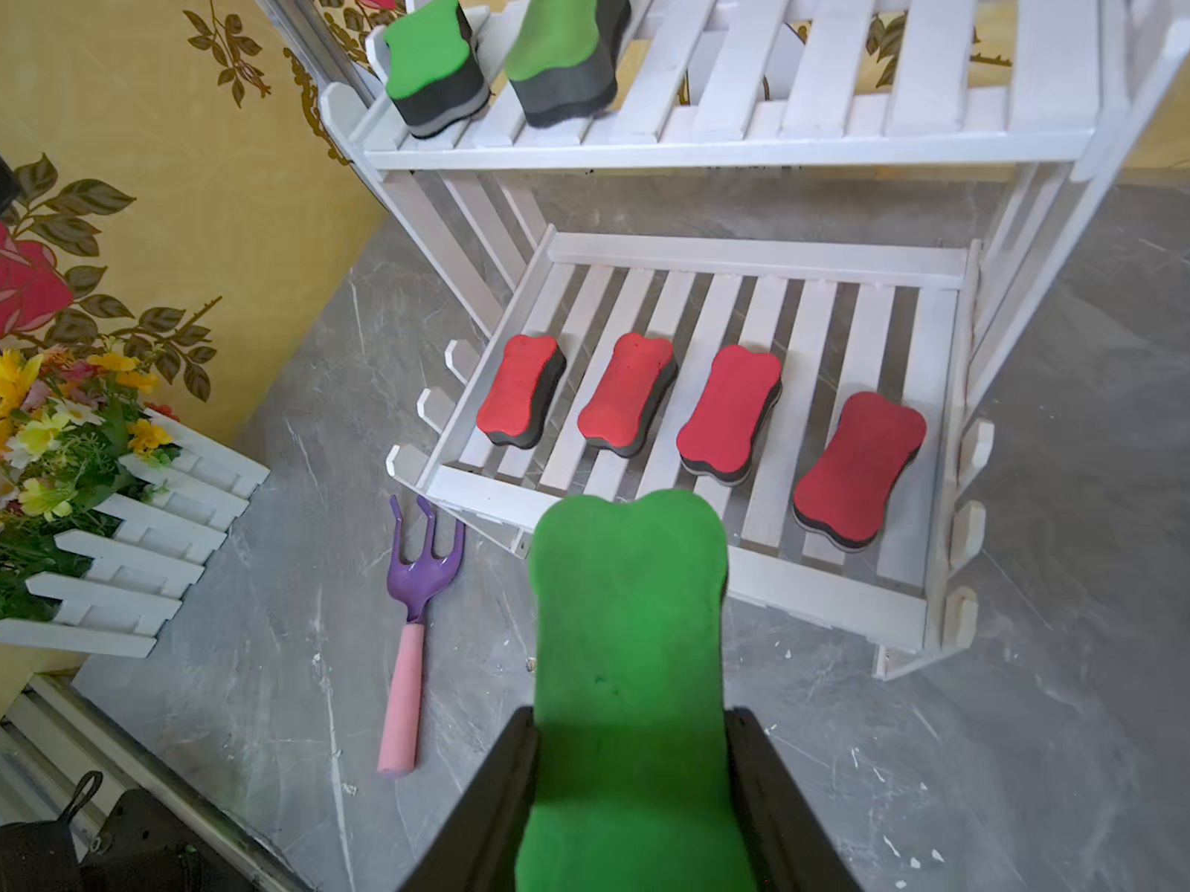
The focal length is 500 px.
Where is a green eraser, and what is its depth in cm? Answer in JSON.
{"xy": [438, 88], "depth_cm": 20.6}
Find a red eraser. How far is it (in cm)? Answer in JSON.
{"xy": [840, 496], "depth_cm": 24.0}
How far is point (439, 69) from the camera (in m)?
0.21
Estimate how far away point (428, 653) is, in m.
0.42
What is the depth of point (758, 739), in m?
0.08
